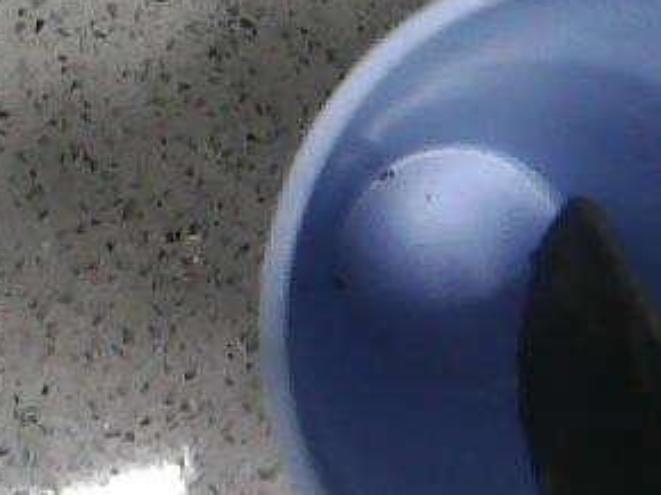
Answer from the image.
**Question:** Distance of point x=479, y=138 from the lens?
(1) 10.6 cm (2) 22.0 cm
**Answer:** (2)

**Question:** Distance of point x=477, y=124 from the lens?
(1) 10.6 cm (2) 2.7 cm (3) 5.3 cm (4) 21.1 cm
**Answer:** (4)

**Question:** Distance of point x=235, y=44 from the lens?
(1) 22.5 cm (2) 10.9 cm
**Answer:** (1)

